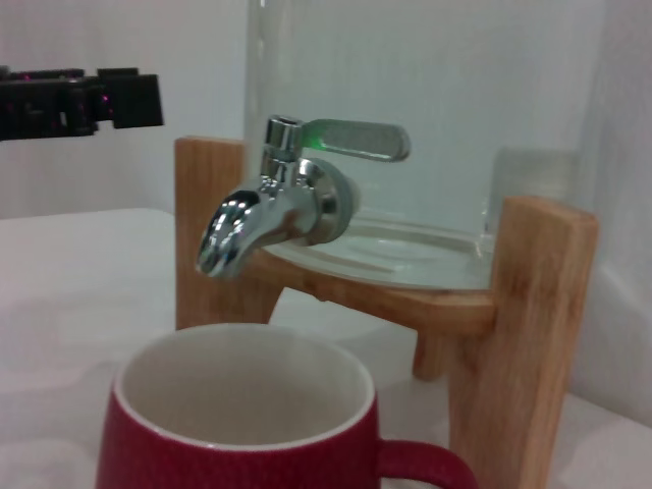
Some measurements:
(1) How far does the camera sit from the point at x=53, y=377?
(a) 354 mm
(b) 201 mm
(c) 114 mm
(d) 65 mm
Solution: (a) 354 mm
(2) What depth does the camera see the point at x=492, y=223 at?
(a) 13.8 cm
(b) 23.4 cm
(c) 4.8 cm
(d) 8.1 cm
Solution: (b) 23.4 cm
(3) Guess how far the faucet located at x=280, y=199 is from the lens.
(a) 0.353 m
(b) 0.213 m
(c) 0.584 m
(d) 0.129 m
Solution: (b) 0.213 m
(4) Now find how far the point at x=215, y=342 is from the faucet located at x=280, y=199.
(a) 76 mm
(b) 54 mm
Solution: (b) 54 mm
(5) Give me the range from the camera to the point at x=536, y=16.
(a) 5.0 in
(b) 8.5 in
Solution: (b) 8.5 in
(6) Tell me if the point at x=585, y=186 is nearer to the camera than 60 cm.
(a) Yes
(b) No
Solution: (a) Yes
